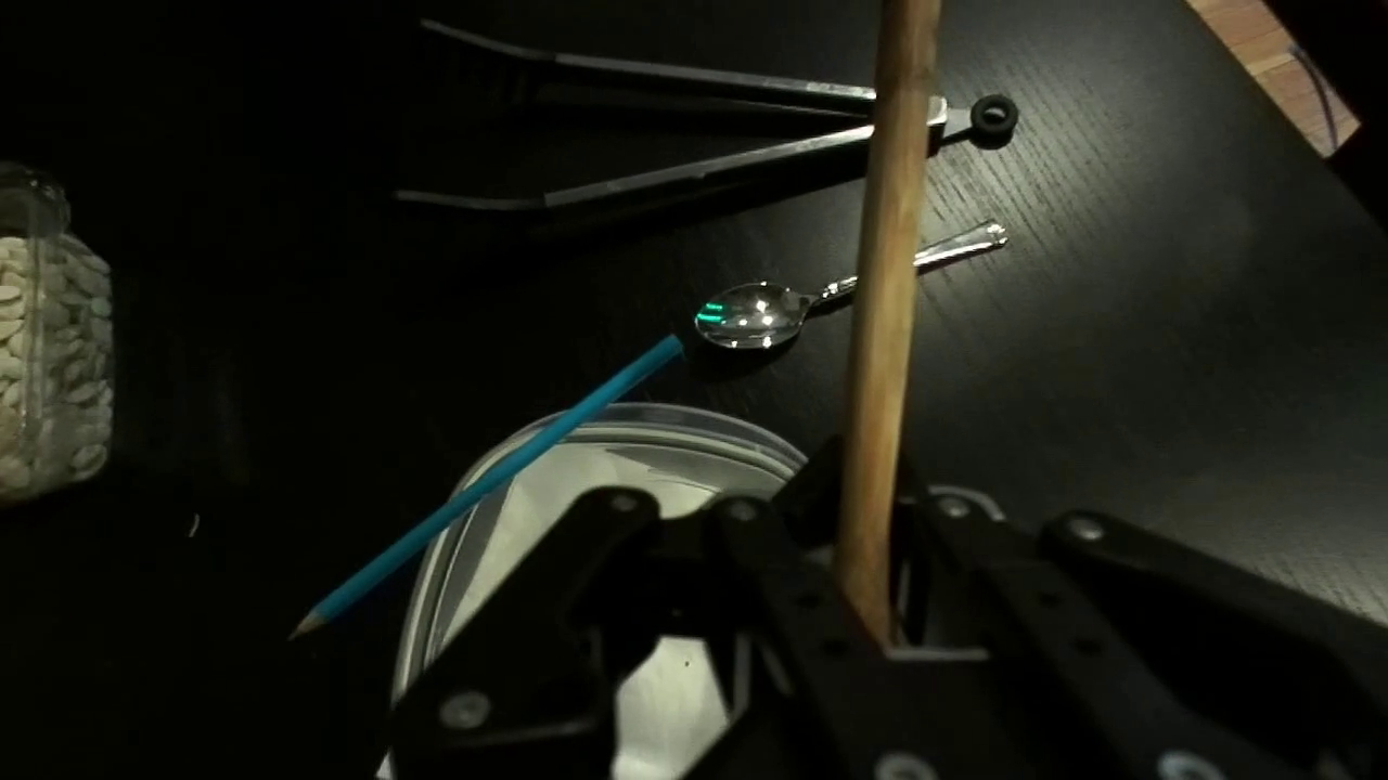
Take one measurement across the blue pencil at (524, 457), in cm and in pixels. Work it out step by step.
Physical size ≈ 17.2 cm
Opposite edges: (290, 637), (677, 340)
Apparent size = sqrt((677 - 290)^2 + (637 - 340)^2) = 488 px
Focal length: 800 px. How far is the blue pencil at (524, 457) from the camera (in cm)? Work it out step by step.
Distance from the camera = focal length * physical size / apparent size = 800 * 17.2 / 488 = 28.2 cm
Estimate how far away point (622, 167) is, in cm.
44.7
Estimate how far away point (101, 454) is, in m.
0.426
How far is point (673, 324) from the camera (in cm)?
40.8
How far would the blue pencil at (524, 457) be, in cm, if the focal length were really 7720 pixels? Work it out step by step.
Distance from the camera = focal length * physical size / apparent size = 7720 * 17.2 / 488 = 272.1 cm
